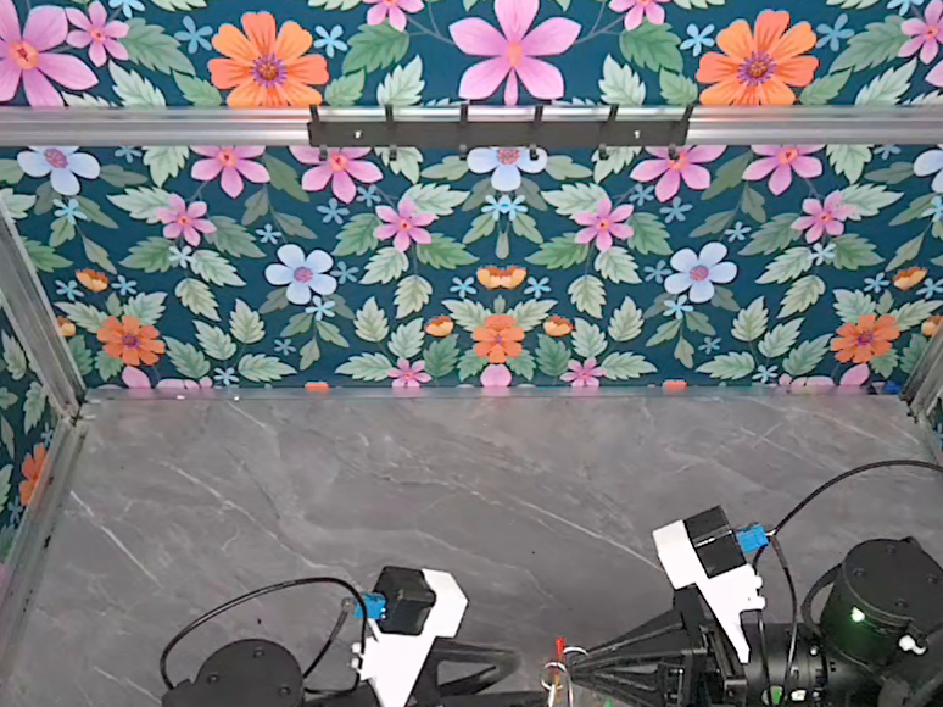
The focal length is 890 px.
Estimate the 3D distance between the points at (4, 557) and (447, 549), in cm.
55.9
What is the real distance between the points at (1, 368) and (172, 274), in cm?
24.7
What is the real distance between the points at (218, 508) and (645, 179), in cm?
64.5
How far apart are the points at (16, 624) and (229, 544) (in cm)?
25.6
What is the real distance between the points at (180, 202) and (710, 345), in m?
0.704
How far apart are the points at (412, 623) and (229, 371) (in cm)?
81.7
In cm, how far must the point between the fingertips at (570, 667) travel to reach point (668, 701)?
6.6
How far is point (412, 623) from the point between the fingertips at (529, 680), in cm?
12.0
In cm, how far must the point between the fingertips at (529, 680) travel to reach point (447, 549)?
48.1
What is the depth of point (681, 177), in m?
1.023
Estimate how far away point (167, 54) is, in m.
0.904
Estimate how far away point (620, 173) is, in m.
1.021
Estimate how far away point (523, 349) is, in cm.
121.8
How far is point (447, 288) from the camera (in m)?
1.145
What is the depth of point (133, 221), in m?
1.059
